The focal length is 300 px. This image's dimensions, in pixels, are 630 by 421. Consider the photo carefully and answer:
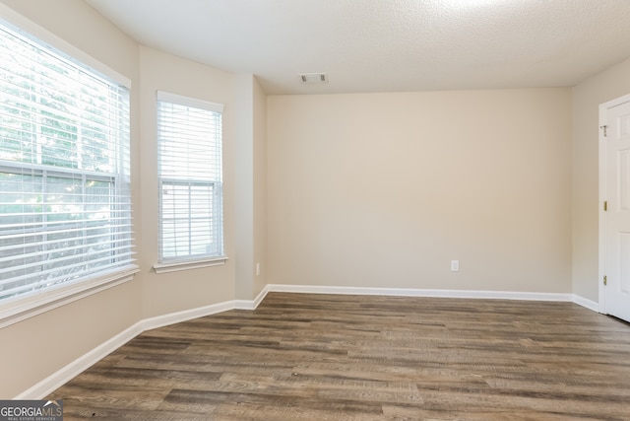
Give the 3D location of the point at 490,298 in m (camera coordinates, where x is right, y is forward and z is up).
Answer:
(2.15, 3.67, -1.07)

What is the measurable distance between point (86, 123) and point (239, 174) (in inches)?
56.3

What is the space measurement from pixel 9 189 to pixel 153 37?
1.67 metres

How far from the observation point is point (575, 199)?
3.50 meters

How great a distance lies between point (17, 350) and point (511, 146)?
4731 mm

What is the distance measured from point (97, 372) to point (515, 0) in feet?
12.6

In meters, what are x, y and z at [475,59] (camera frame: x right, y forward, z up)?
(1.54, 2.88, 1.44)

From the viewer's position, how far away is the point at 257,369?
6.89 ft

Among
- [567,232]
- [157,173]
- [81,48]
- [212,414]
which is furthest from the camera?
[567,232]

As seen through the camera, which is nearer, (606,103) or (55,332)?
(55,332)

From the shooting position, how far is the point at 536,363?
2172 mm

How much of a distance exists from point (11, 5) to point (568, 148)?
506 cm

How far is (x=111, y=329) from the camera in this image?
7.82ft

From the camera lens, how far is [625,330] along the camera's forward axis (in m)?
2.74

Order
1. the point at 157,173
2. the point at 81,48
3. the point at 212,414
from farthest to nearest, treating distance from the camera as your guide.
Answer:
the point at 157,173 → the point at 81,48 → the point at 212,414

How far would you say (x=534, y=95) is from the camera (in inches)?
141

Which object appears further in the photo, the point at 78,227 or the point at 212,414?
the point at 78,227

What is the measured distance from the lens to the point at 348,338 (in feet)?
8.49

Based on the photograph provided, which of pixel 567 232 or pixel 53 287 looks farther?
pixel 567 232

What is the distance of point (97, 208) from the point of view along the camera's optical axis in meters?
2.29

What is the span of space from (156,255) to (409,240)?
2.86 m

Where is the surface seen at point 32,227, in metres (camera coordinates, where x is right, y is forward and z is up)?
(-1.67, 1.78, -0.10)

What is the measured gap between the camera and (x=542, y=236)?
361 cm
